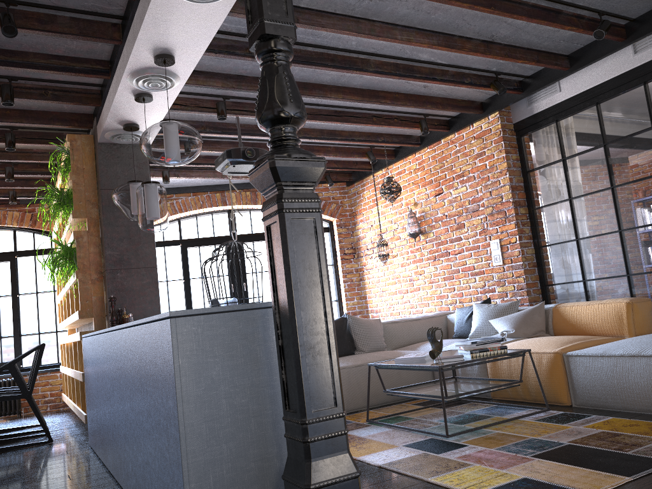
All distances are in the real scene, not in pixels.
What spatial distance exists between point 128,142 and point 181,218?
3195 millimetres

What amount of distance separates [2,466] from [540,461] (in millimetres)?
3536

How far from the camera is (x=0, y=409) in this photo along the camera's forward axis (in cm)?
671

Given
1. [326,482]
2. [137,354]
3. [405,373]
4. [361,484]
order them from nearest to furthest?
1. [326,482]
2. [137,354]
3. [361,484]
4. [405,373]

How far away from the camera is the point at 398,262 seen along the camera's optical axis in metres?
7.15

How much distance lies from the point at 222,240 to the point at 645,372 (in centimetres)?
582

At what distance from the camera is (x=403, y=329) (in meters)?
5.60

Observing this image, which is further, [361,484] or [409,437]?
[409,437]

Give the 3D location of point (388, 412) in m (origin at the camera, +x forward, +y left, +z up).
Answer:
(4.18, -0.46, -1.22)

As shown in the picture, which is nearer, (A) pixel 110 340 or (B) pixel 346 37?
(A) pixel 110 340

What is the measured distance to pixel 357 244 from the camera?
7.98 m

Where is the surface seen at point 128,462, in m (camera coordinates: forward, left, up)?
(2.71, 0.95, -1.03)

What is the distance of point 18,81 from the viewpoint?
163 inches

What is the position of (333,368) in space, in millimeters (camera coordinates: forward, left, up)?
(1725, -22, -369)

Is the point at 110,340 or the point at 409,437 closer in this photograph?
the point at 110,340

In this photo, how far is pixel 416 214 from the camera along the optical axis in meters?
6.80

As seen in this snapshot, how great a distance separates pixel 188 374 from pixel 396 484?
46.3 inches

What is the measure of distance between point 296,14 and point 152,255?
233 cm

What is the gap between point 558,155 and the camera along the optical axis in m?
5.24

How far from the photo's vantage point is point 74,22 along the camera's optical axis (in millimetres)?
3409

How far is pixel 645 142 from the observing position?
452 centimetres

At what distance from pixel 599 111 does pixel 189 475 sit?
4.56 meters

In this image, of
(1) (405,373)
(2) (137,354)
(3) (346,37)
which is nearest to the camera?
(2) (137,354)
